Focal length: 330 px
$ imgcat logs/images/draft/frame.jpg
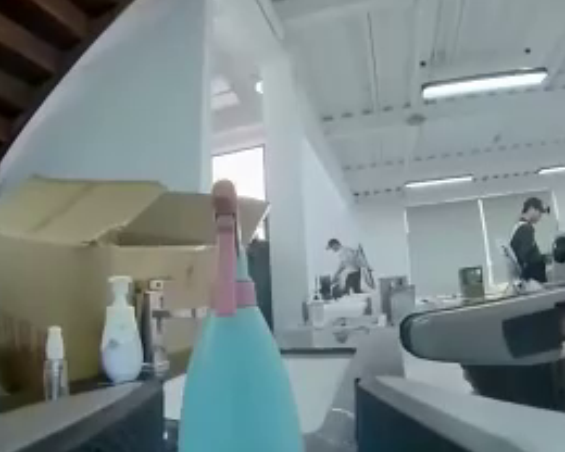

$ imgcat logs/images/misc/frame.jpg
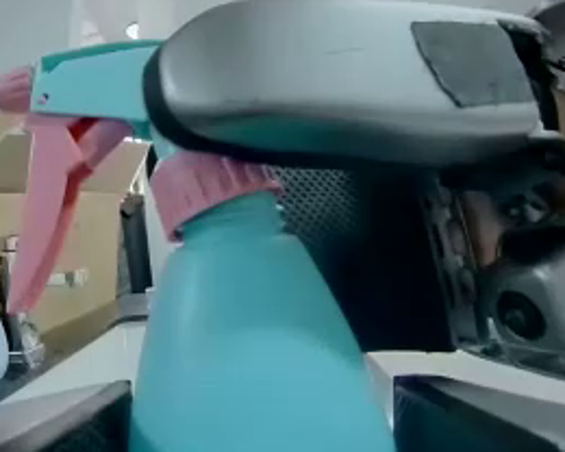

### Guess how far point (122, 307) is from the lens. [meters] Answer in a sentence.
Its depth is about 0.68 m.

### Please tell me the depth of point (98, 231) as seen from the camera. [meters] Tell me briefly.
About 0.68 m.

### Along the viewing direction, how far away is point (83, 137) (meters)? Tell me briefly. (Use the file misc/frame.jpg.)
Approximately 0.08 m.

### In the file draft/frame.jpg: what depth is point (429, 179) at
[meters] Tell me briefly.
About 4.62 m.

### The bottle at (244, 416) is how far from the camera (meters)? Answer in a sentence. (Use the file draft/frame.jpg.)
I'd say 0.17 m.

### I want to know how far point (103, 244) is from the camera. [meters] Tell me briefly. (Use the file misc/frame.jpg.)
0.71 m or so.

